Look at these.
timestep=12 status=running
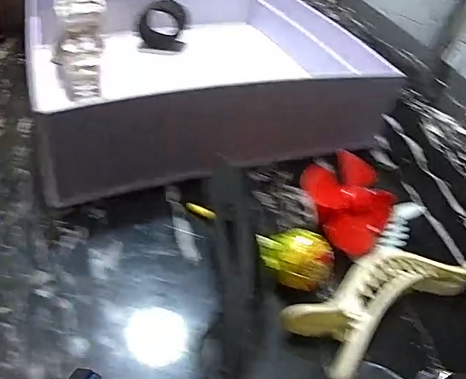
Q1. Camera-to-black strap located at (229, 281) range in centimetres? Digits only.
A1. 18.0

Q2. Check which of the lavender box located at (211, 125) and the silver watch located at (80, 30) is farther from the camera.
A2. silver watch

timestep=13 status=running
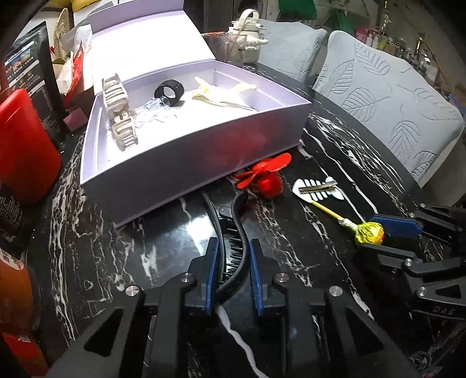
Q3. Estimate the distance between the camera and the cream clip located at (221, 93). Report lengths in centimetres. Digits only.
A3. 27.5

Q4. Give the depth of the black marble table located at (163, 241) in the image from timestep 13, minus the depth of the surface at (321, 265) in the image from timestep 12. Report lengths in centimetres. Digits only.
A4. -5.8

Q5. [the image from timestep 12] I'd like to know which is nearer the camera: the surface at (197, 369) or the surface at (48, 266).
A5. surface at (197, 369)

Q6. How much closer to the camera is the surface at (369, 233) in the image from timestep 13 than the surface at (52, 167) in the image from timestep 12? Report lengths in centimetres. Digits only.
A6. 9.4

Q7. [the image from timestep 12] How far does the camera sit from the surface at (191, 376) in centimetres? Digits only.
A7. 16.4

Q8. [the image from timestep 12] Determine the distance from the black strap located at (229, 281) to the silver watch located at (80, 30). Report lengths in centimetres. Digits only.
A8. 23.1

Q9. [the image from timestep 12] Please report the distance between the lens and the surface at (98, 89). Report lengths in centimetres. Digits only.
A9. 30.1

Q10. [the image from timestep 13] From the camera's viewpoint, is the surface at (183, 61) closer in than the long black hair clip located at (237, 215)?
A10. no

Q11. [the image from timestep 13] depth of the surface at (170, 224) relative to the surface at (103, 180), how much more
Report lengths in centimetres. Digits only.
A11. 4.3

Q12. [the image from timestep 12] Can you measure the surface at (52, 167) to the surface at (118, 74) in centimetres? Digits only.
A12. 14.7

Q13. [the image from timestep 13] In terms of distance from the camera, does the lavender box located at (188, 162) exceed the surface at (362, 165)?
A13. no

